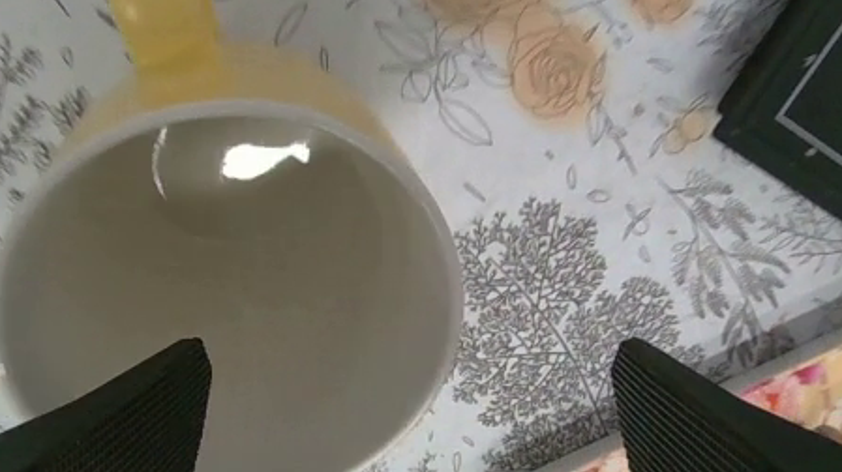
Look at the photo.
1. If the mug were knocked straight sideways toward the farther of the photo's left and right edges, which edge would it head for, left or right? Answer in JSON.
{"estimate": "right"}
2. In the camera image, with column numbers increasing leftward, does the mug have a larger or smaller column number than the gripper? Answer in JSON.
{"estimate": "larger"}
